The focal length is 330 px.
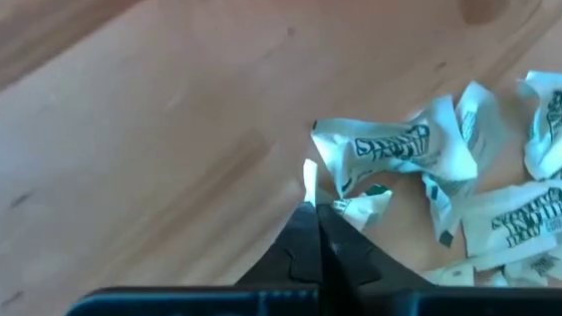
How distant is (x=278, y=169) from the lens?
10.9 cm

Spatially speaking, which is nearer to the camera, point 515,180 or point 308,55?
point 308,55

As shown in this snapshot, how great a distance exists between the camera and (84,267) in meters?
0.093

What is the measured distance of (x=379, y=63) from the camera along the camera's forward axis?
11.7cm

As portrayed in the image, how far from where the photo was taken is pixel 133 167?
0.095 metres

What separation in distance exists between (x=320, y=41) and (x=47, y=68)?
0.079 m

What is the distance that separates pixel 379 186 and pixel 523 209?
0.062 m

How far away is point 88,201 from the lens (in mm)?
92

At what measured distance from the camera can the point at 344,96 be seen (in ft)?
0.373

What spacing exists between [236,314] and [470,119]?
115 mm

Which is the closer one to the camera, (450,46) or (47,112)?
(47,112)

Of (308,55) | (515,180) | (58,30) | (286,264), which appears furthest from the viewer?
(515,180)

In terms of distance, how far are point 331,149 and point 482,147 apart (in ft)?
0.203

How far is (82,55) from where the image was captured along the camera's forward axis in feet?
0.291

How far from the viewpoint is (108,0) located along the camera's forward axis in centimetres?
8.9

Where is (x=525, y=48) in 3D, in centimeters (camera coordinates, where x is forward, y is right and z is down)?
(13.8, 10.6, -4.7)

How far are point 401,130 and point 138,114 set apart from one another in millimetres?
84

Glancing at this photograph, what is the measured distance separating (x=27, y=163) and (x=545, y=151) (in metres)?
0.182

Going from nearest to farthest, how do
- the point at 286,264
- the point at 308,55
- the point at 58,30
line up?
the point at 286,264 < the point at 58,30 < the point at 308,55

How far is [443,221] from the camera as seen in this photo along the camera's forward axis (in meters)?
0.117

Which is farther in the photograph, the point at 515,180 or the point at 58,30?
the point at 515,180

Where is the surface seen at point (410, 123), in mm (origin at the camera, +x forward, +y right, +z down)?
(117, 47, -12)

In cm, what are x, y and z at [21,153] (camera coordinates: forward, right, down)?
(8.6, -6.8, -0.1)
